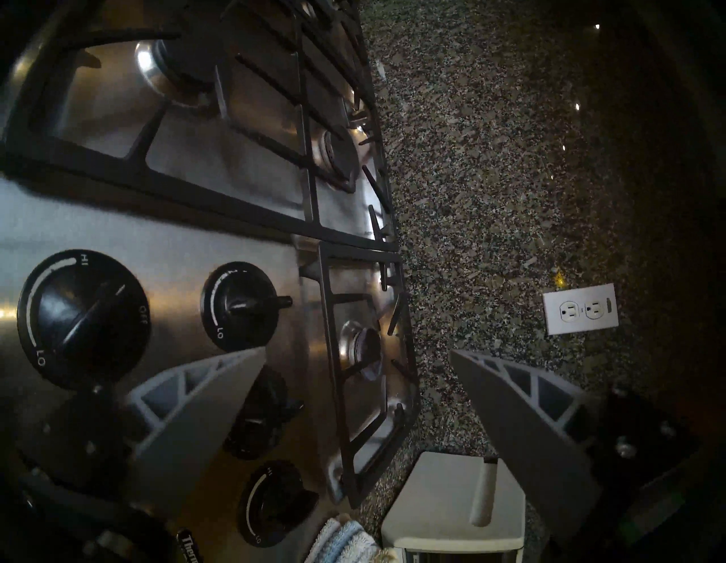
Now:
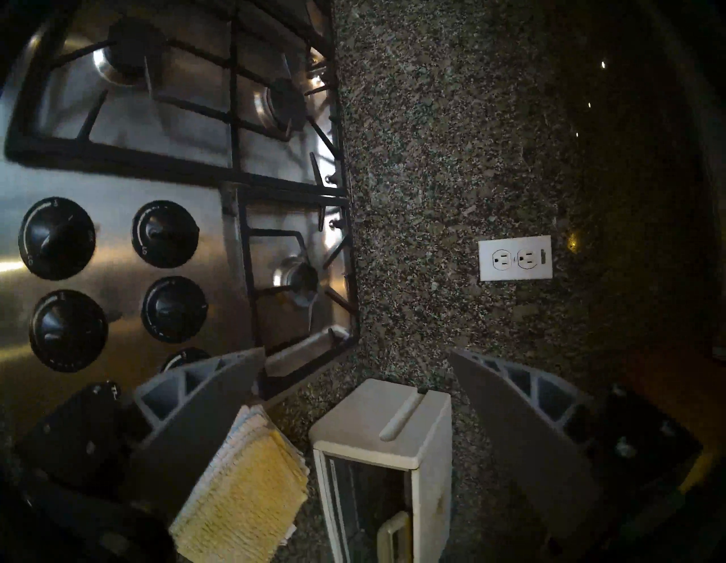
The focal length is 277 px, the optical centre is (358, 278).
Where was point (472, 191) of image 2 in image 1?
[530, 243]
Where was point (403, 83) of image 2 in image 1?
[447, 135]
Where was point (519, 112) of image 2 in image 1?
[569, 164]
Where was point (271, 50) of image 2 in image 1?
[330, 92]
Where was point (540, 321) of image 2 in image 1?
[609, 370]
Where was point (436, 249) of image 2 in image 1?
[497, 304]
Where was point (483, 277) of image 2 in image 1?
[551, 331]
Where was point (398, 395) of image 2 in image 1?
[468, 469]
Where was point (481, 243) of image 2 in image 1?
[546, 296]
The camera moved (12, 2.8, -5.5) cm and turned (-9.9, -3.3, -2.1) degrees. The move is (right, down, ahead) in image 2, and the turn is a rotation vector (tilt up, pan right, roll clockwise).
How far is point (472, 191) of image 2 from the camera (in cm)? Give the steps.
Same point in image 1: (530, 243)
Lens distortion: too large to triangulate
Estimated depth ≈ 45.9 cm
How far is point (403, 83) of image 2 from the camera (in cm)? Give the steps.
Same point in image 1: (447, 135)
Lens distortion: too large to triangulate
Estimated depth ≈ 49.4 cm
